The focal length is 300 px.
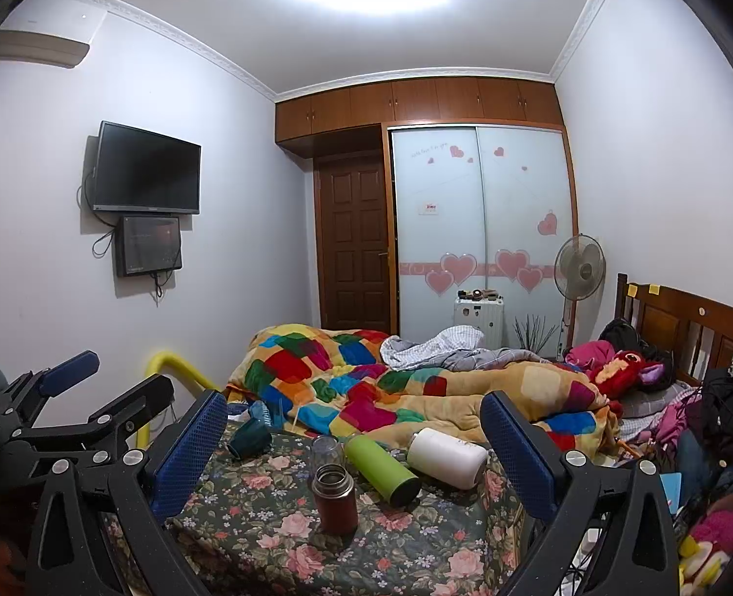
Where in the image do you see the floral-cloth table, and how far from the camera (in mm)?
[273,538], 349 mm

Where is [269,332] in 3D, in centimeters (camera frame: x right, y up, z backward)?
(-44.5, -15.8, -133.5)

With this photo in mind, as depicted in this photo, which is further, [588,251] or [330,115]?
[330,115]

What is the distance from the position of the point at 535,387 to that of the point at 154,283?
1.751 m

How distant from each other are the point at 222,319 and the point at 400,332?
1417 mm

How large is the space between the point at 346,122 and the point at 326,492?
266.5cm

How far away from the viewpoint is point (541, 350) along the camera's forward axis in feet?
7.000

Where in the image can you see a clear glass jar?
(325,450)

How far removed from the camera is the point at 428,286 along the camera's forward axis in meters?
2.403

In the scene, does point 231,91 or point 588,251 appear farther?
point 231,91

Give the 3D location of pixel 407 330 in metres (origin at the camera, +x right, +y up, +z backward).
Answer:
(0.344, -0.271, -2.495)

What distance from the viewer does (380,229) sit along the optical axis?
9.904ft

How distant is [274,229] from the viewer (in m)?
2.561

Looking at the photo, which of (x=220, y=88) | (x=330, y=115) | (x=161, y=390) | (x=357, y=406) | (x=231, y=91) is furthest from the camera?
(x=330, y=115)

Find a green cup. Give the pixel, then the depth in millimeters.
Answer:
(383,468), 455 millimeters

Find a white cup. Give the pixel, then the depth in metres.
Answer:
(447, 456), 0.452 metres

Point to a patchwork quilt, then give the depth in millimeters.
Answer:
(385,382), 1072 millimeters

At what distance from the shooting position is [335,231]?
3.163 m

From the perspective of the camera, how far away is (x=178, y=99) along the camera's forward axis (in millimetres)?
1304

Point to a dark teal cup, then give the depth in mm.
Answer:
(249, 438), 555 mm

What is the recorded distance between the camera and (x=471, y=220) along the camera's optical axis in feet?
7.323

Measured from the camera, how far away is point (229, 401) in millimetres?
1050

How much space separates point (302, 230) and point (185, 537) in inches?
119.62
